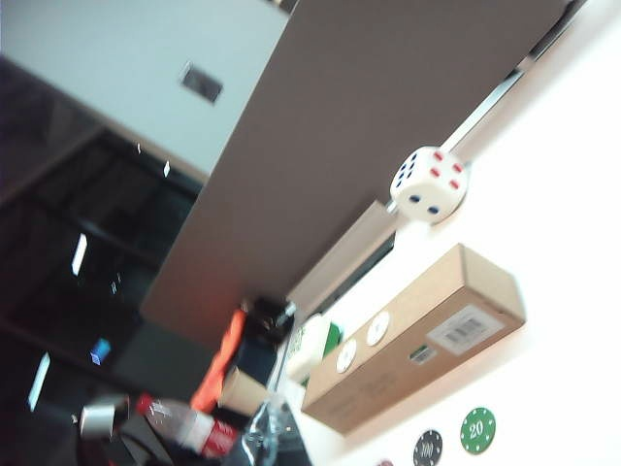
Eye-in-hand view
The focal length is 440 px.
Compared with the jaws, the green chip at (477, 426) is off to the right.
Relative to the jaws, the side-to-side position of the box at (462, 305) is 133 millimeters right.
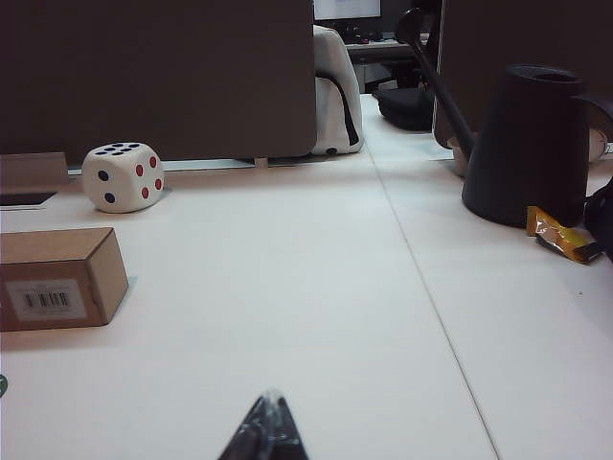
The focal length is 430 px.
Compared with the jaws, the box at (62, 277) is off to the left.
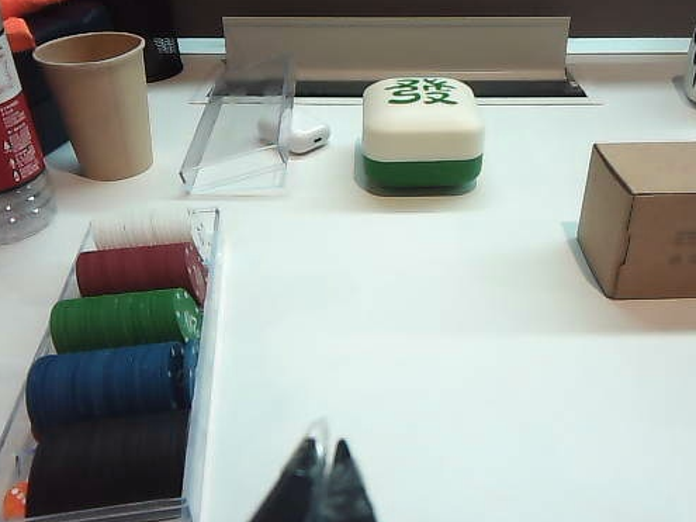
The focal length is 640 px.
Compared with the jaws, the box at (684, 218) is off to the right.
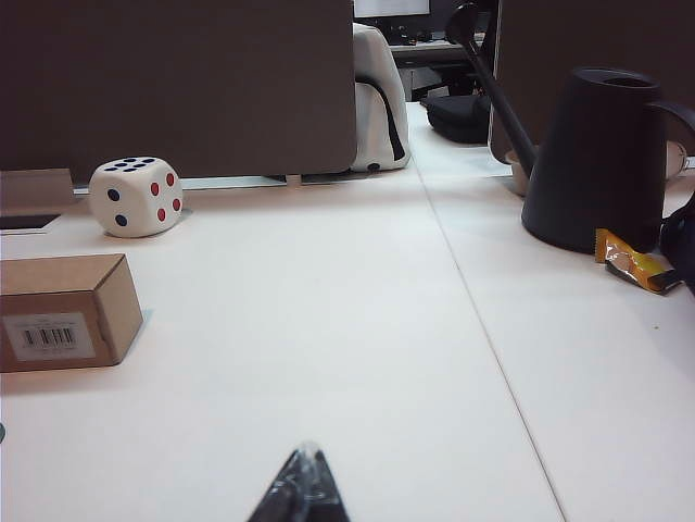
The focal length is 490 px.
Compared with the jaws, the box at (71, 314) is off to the left.
